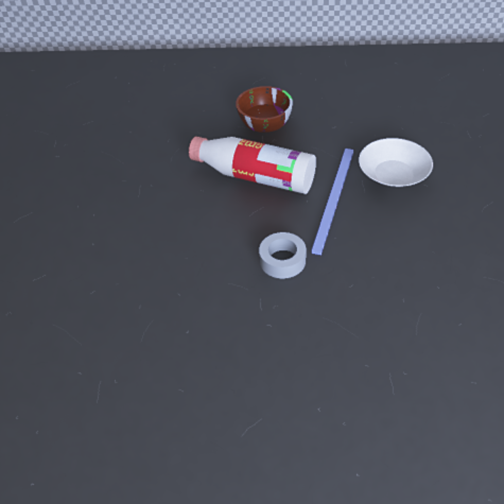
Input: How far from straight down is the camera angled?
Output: 42°
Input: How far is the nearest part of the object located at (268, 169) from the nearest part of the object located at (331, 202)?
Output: 0.027m
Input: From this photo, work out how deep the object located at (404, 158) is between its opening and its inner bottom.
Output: 0.019m
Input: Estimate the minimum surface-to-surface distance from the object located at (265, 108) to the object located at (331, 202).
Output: 0.094m
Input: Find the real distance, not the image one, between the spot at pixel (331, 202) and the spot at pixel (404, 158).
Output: 0.124m
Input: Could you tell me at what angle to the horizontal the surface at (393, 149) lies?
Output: 42°
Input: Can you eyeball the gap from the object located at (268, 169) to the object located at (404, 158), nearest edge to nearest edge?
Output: 0.054m
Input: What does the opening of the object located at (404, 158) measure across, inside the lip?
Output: 0.089m
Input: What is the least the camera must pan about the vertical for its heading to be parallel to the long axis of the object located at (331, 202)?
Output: 21°
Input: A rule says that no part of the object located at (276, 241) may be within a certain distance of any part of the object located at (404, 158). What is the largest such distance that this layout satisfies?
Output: 0.128m
